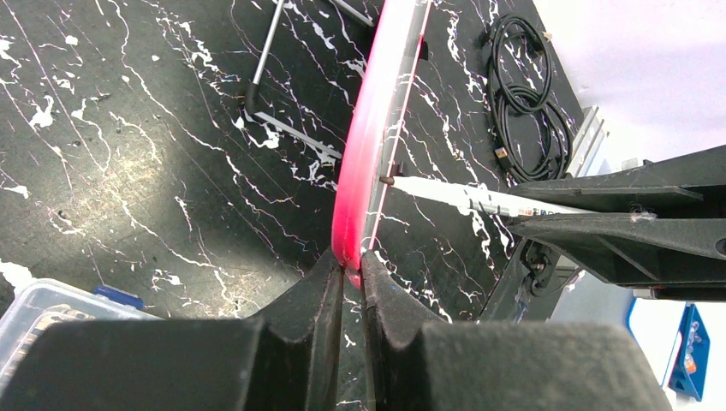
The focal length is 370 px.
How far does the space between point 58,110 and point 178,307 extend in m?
0.149

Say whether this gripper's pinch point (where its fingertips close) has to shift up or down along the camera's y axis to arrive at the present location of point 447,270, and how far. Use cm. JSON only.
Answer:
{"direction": "down", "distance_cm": 5.2}

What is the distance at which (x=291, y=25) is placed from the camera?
1.093ft

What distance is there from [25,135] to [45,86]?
0.110ft

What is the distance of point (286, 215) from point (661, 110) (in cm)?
69.3

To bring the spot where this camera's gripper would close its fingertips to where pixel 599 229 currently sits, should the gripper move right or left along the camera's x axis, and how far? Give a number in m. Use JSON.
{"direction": "right", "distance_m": 0.108}

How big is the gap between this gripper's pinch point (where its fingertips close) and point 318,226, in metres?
0.185

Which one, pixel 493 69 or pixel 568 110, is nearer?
pixel 493 69

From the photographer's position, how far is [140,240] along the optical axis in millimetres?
251

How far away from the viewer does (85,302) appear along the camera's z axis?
0.200 metres

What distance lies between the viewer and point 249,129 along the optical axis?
302mm

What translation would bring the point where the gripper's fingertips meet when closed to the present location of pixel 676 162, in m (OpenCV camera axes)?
(0.141, -0.038, 0.009)

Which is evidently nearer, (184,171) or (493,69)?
(184,171)

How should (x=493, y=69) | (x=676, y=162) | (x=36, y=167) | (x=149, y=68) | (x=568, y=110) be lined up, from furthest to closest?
(x=568, y=110)
(x=493, y=69)
(x=149, y=68)
(x=36, y=167)
(x=676, y=162)

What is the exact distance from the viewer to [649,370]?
3.1cm

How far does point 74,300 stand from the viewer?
0.647ft

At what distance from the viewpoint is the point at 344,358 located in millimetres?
337

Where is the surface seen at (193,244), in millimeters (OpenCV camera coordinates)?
(-119, 26, 270)

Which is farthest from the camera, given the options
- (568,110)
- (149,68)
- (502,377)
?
(568,110)

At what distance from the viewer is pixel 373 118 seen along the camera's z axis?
9.8cm

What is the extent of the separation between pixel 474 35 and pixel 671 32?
31.7cm

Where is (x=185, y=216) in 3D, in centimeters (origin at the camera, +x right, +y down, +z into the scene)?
(-12.5, 0.5, 26.9)

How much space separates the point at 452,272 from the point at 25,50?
1.353ft

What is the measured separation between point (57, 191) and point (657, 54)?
2.558ft

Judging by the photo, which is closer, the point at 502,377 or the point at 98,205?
the point at 502,377

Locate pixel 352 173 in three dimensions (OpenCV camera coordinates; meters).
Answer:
(-0.001, -0.010, 0.101)

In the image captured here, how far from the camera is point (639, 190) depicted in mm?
158
